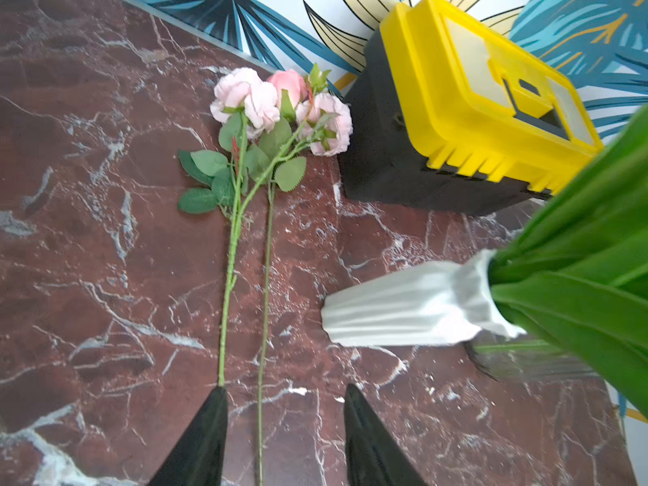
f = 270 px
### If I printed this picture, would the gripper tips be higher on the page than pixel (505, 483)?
yes

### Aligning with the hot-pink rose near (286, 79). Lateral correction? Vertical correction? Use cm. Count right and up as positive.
[0.3, 10.4]

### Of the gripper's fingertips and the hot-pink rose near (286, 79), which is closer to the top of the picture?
the hot-pink rose near (286, 79)

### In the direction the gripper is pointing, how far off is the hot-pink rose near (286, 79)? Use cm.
33.9

